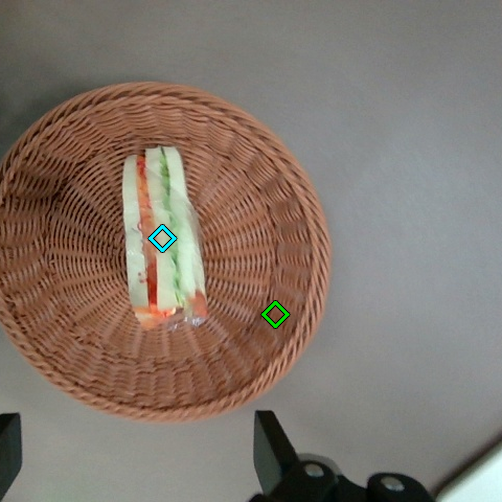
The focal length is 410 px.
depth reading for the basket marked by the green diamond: 366 mm.
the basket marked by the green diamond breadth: 288 mm.
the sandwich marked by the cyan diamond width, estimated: 52 mm.
